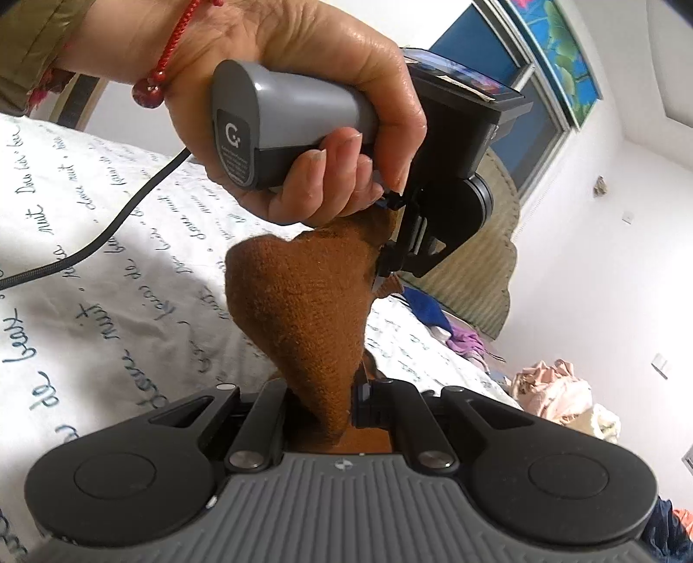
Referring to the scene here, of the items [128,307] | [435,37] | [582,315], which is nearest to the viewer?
[128,307]

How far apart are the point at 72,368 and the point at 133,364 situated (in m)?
0.044

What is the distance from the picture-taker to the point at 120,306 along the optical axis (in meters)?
0.199

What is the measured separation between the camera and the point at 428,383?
48.0 centimetres

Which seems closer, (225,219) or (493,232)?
(225,219)

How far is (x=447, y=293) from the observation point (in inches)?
66.92

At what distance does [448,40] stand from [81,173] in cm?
147.4

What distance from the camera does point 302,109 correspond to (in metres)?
0.090

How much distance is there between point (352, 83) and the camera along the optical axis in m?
0.105

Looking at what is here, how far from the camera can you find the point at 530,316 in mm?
2073

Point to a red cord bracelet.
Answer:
(170,47)

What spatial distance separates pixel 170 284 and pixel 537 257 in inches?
87.84

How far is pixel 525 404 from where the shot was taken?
82.4cm

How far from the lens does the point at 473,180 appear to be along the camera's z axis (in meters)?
0.165

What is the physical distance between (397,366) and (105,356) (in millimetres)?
382

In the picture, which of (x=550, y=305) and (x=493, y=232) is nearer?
(x=493, y=232)

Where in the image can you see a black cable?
(111, 229)

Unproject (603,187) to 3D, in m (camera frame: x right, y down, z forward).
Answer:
(2.004, -0.787, 1.797)

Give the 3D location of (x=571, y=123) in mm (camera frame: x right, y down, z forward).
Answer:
(1452, -1059, 1473)
